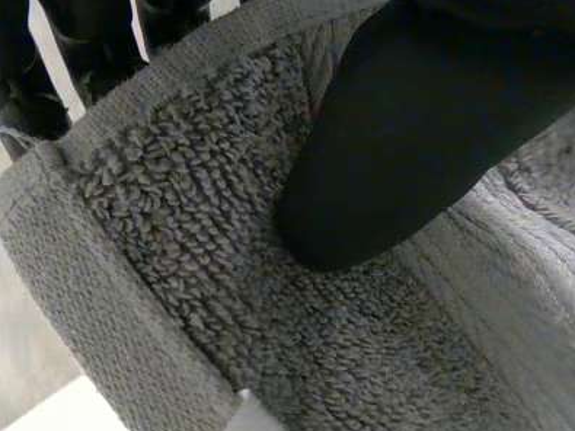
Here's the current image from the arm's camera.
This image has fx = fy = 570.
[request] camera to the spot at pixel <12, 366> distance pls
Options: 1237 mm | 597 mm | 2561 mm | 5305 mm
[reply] 597 mm
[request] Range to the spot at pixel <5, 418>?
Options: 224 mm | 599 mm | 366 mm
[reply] 599 mm
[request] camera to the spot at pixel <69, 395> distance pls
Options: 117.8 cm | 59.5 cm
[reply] 59.5 cm
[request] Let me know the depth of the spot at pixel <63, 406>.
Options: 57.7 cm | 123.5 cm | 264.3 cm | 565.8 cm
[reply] 57.7 cm
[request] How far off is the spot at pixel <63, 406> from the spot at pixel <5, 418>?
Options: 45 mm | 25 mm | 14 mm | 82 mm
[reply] 82 mm
